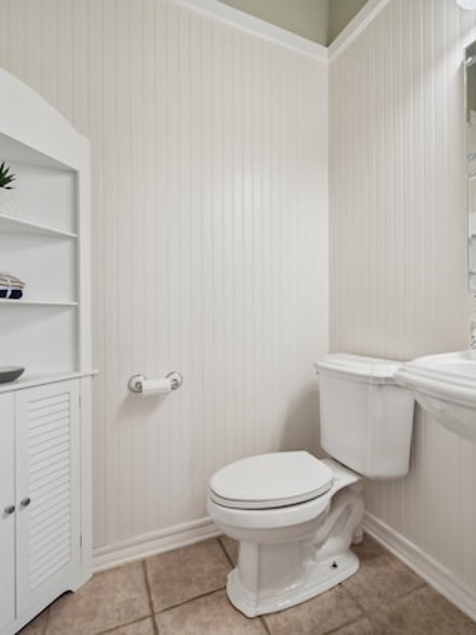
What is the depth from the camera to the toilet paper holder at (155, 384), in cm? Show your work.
Opposite edges: (127, 386), (182, 381)
Physical size across the view ≈ 22.8 cm
Size in the image = sqrt((182 - 127)^2 + (386 - 381)^2) = 55 px
Focal length ≈ 340 px
Depth = focal length * physical size / size in the image = 340 * 22.8 / 55 = 140.9 cm
